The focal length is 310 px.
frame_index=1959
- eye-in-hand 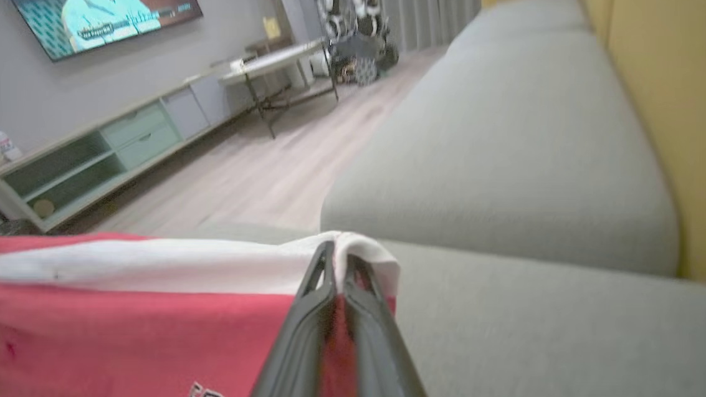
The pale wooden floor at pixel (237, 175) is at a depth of one hundred eighty-four centimetres.
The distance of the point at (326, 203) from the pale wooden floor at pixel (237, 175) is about one hundred thirty-eight centimetres.
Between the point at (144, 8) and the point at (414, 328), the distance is two hundred eighty-five centimetres.
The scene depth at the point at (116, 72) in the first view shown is two hundred nine centimetres.
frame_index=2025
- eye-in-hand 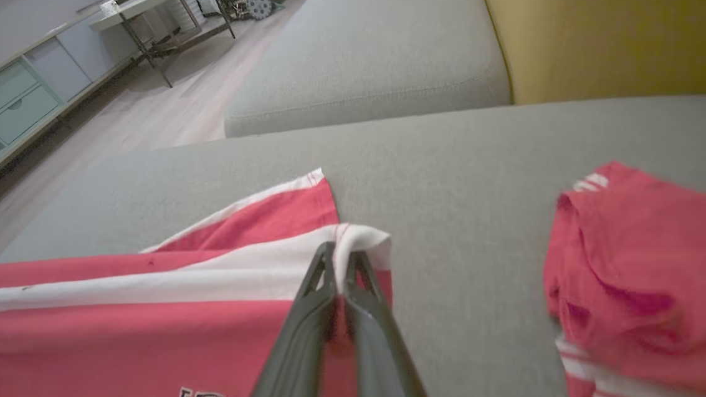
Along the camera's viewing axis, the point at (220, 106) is one hundred fifty-seven centimetres out.
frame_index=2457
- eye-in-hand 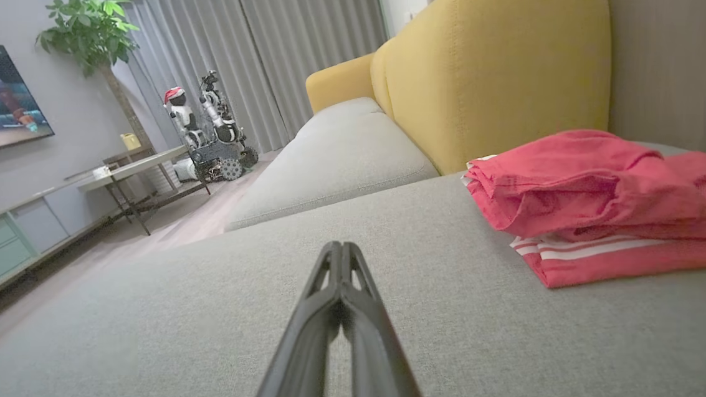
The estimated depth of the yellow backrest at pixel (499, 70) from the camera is fifty-eight centimetres.
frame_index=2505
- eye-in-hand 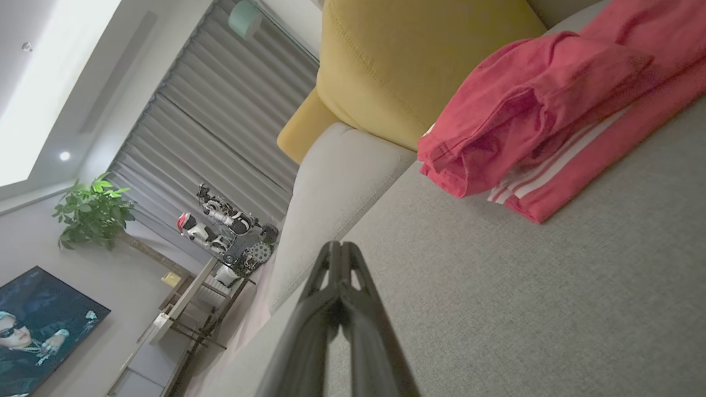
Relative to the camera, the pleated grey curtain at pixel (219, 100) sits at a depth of three hundred fifty-nine centimetres.
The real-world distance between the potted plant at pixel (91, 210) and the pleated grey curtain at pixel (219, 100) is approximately one hundred seventy-eight centimetres.
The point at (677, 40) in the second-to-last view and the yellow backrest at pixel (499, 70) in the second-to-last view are twenty-five centimetres apart.
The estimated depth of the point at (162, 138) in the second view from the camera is one hundred forty-nine centimetres.
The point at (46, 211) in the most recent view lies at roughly two hundred ninety-one centimetres from the camera.
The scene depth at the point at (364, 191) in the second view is thirty centimetres.
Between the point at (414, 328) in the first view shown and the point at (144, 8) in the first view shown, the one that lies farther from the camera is the point at (144, 8) in the first view shown.
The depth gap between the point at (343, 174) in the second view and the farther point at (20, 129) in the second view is one hundred twenty-eight centimetres.
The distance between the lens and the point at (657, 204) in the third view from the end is twenty centimetres.
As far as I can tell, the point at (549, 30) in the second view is forty-two centimetres from the camera.
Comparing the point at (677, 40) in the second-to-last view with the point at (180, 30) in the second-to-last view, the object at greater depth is the point at (180, 30) in the second-to-last view.
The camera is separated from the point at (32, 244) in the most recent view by two hundred fifty-two centimetres.
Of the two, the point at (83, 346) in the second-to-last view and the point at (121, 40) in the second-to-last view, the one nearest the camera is the point at (83, 346) in the second-to-last view.
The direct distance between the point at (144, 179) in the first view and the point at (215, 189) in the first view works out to ninety-five centimetres.
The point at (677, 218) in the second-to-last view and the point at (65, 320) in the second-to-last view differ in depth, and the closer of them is the point at (677, 218) in the second-to-last view.
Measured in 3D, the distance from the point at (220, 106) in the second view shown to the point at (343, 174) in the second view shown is one hundred forty-seven centimetres.
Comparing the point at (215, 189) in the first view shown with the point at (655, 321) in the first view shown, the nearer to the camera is the point at (655, 321) in the first view shown.
